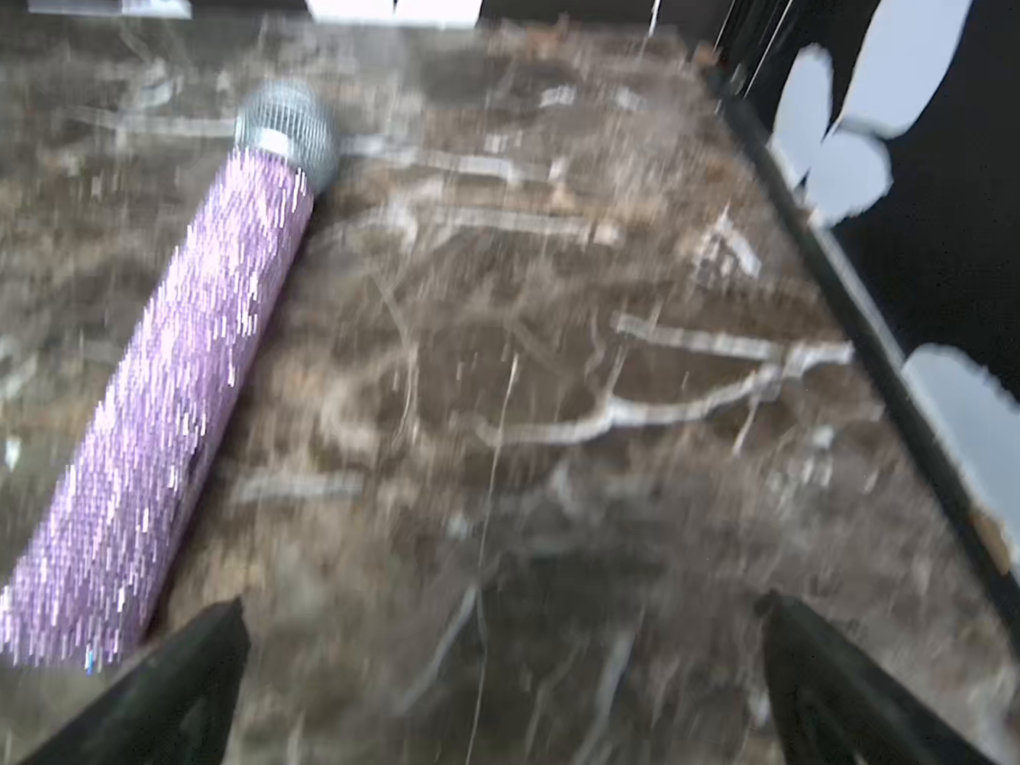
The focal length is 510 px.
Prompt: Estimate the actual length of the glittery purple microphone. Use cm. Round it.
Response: 22

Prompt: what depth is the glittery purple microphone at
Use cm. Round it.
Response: 14

